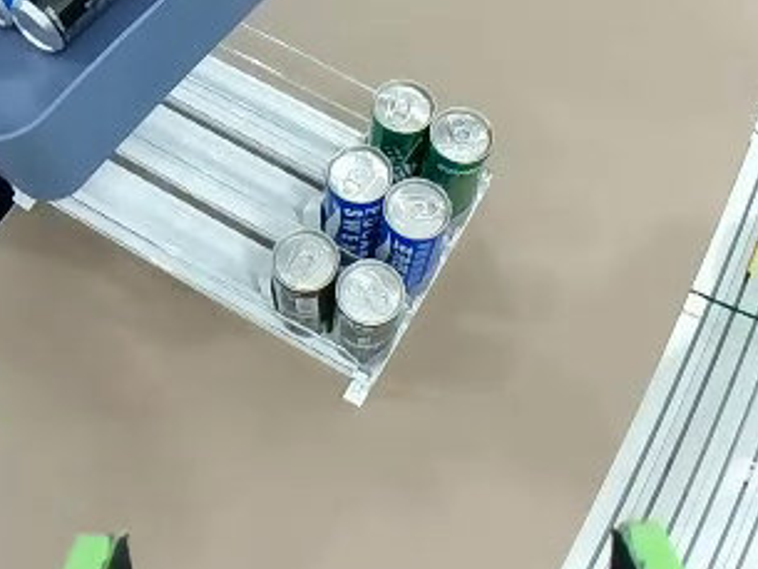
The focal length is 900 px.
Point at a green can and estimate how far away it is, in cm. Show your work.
Location: (461, 132)
Endpoints: (426, 154), (484, 168)
Apparent size = sqrt((484 - 426)^2 + (168 - 154)^2) = 60 px
Real size ≈ 4.7 cm
Depth = focal length * real size / apparent size = 900 * 4.7 / 60 = 70.5 cm
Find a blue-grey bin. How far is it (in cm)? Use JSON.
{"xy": [48, 115], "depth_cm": 50.7}
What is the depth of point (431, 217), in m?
0.671
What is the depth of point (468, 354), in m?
0.782
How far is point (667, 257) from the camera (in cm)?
83.3
